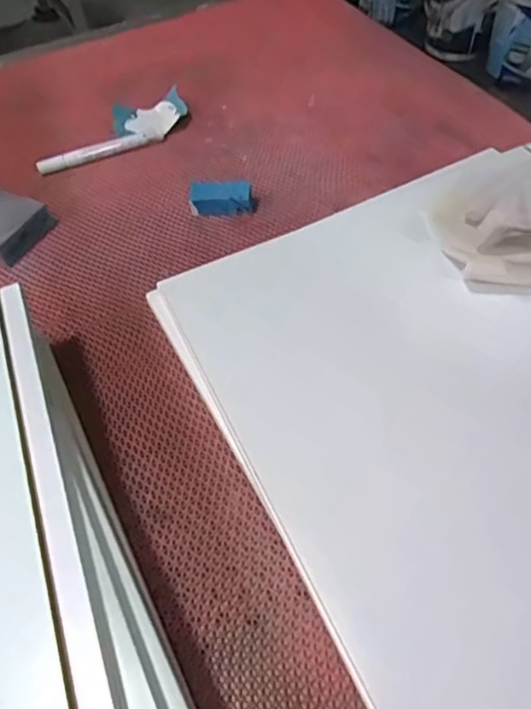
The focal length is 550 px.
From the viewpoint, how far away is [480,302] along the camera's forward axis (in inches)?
16.26

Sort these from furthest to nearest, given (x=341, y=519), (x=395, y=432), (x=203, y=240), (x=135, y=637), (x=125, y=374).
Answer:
(x=203, y=240), (x=125, y=374), (x=395, y=432), (x=341, y=519), (x=135, y=637)

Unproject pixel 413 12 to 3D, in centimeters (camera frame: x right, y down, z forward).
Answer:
(53.0, -122.5, 196.5)

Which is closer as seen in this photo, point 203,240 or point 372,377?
point 372,377

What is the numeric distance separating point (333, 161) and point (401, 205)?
14.1cm

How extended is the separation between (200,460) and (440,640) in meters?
0.19

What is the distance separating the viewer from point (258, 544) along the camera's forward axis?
0.35 meters

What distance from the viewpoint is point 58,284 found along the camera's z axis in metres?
0.51

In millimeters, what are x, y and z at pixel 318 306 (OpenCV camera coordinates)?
(42, -39, 439)

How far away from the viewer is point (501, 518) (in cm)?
35.5

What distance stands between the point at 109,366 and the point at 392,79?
0.50 metres

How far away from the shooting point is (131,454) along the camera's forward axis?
0.40 meters

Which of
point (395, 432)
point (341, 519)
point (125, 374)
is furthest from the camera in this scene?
point (125, 374)

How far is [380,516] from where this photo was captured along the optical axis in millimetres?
361

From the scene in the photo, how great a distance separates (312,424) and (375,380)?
6.0 cm

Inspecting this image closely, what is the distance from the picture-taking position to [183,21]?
786 mm

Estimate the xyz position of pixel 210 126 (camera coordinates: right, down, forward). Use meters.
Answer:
(-0.065, -0.269, 0.649)

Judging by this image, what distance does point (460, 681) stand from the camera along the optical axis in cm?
28.6

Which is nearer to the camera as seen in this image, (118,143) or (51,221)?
(51,221)

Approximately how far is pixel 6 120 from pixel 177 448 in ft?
1.64

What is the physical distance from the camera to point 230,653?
12.43 inches

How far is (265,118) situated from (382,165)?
0.16m

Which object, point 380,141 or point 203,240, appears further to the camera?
point 380,141
